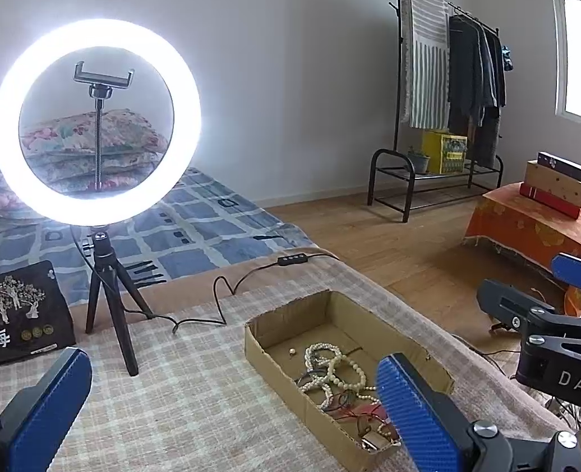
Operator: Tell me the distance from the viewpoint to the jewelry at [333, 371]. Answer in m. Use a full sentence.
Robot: Seen from the camera, the jewelry at [333, 371] lies at a depth of 0.446 meters.
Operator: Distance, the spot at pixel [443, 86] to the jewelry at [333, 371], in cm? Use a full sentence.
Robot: A string stretched from the spot at pixel [443, 86] to the jewelry at [333, 371] would measure 215.5 centimeters.
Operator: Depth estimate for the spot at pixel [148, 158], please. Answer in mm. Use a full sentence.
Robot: The range from the camera to the spot at pixel [148, 158] is 1092 millimeters.
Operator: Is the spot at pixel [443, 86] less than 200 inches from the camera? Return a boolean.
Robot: true
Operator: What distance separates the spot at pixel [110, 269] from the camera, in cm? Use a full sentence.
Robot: The z-distance from the camera to the spot at pixel [110, 269] is 42.6 centimeters.
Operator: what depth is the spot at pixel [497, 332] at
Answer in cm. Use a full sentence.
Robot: The spot at pixel [497, 332] lies at roughly 105.9 centimeters from the camera.
